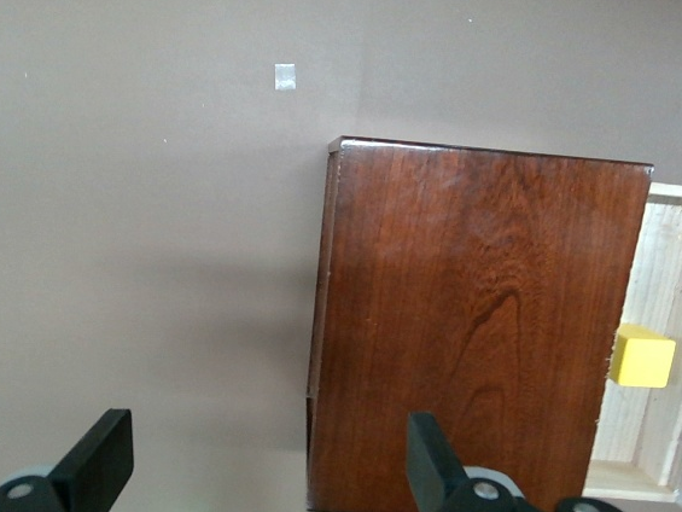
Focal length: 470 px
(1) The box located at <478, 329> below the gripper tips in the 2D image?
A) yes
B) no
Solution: B) no
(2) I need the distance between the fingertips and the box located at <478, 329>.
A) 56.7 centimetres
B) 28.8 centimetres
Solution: B) 28.8 centimetres
